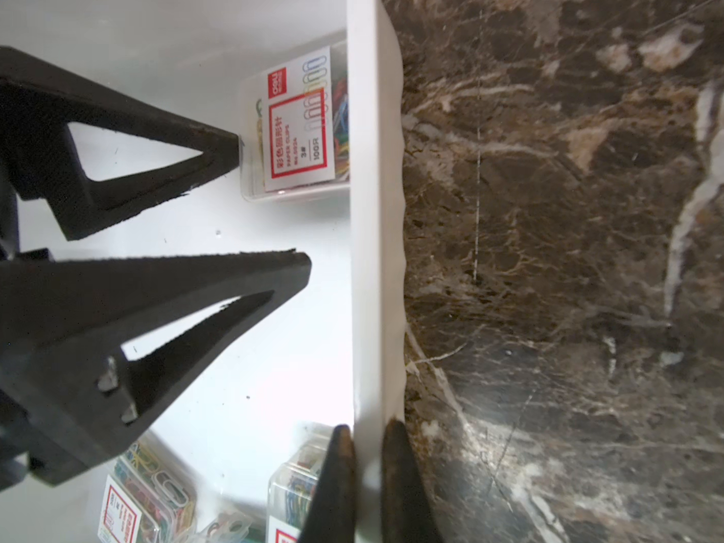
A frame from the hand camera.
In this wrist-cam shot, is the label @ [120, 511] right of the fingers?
no
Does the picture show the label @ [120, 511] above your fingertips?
no
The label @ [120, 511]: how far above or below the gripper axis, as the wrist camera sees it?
down by 0.141 metres
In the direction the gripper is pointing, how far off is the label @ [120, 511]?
0.058 metres
